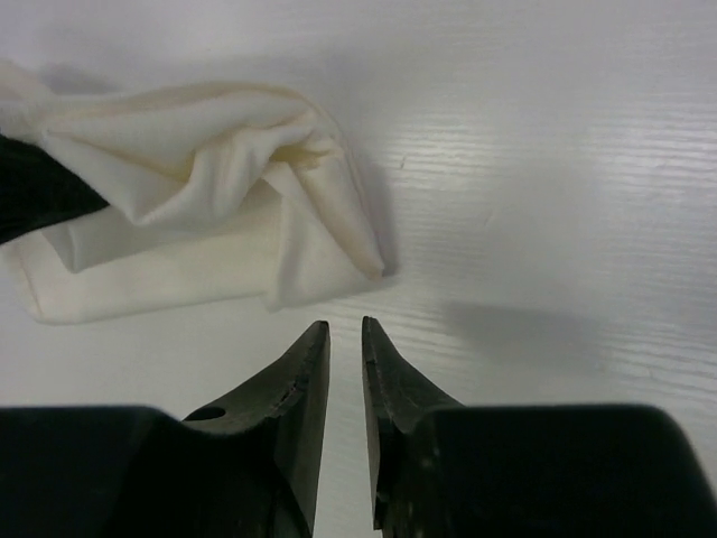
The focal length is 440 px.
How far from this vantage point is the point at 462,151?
6.90 inches

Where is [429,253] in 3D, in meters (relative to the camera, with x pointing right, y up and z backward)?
(0.029, 0.008, -0.188)

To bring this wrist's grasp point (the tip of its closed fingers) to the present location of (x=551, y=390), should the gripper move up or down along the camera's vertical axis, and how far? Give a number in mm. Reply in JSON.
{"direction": "down", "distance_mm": 28}

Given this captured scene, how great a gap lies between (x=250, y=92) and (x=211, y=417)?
0.12m

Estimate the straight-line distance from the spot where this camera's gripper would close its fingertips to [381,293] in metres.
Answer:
0.05

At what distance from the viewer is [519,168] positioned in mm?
167

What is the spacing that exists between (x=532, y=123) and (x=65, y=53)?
26.9 cm

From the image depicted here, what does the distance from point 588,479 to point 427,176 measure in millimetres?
162

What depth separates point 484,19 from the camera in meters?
0.16

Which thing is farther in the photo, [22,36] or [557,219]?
[22,36]

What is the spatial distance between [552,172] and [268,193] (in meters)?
0.12

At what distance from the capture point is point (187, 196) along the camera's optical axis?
14.9cm

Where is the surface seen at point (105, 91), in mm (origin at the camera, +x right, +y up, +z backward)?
(-147, 104, -252)

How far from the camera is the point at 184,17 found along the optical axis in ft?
0.72

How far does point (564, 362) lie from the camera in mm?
172

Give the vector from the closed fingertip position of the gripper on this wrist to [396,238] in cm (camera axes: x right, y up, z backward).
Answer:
(2.1, 3.4, -4.4)

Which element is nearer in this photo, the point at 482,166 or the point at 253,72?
the point at 482,166

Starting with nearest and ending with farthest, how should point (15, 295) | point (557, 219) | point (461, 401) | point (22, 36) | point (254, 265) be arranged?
1. point (557, 219)
2. point (461, 401)
3. point (254, 265)
4. point (22, 36)
5. point (15, 295)

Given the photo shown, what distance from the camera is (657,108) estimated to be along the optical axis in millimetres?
146

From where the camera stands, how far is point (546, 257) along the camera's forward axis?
0.17 metres

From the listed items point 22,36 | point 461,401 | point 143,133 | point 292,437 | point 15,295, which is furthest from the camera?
point 15,295

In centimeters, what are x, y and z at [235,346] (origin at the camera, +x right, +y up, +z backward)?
(-6.7, -4.0, -23.9)

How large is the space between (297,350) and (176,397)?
18.6 centimetres

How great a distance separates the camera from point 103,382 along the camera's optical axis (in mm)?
290

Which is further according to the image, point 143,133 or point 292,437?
point 143,133

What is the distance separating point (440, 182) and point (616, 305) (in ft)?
0.27

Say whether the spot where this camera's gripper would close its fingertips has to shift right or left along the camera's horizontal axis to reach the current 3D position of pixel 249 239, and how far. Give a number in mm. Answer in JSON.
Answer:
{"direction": "left", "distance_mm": 48}
